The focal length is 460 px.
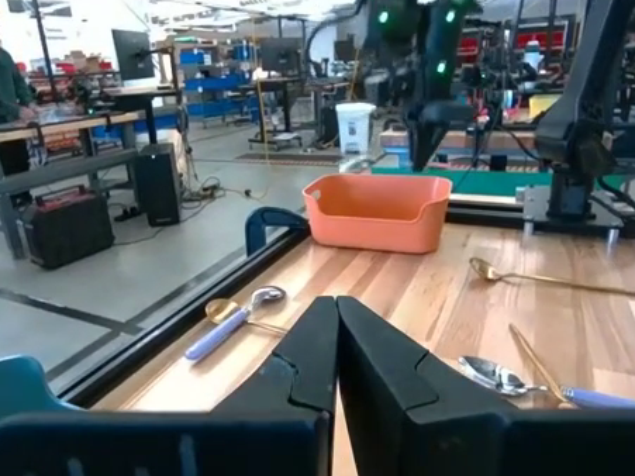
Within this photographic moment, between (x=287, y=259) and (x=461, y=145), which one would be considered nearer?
(x=287, y=259)

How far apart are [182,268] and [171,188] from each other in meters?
1.028

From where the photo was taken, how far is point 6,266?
9.652 feet

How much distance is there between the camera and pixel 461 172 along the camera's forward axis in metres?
1.656

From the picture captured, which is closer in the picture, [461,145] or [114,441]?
[114,441]

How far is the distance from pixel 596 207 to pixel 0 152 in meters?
3.720

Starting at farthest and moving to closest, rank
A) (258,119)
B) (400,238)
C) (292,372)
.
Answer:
(258,119), (400,238), (292,372)

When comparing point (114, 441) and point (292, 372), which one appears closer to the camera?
point (114, 441)

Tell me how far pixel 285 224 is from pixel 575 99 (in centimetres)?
44.0

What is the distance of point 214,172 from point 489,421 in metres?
5.238

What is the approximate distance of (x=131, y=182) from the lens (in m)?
4.047

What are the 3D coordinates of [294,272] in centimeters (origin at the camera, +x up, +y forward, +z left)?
(-4.5, 59.5, 3.0)

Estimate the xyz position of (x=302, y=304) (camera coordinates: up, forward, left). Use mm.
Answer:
(-75, 512, 18)

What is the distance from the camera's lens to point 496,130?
67.66 inches

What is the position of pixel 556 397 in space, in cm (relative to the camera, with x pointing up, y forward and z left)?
(-12.2, 35.5, -18.3)

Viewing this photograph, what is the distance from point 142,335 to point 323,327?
1.277ft

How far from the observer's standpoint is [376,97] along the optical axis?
1.886 ft

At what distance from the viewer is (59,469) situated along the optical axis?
3.4 cm

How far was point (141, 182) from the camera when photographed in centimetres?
361.9

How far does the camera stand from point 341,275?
581 millimetres

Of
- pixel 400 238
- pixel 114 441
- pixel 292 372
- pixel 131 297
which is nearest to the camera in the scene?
pixel 114 441

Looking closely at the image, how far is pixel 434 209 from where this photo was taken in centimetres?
60.2

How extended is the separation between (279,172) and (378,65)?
4.513 metres
